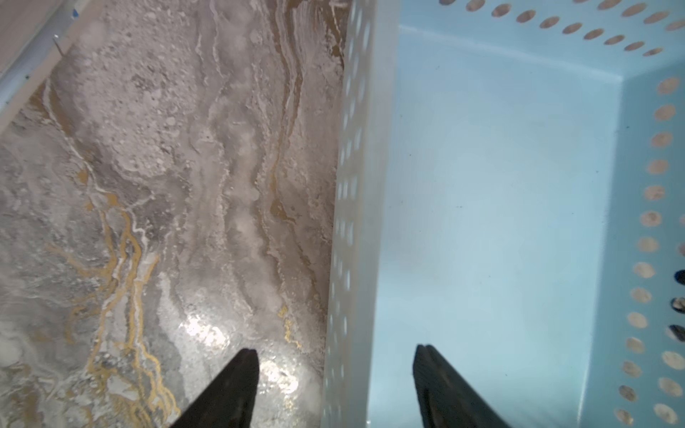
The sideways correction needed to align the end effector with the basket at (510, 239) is 11.1cm right.
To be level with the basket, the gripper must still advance 6.9cm.
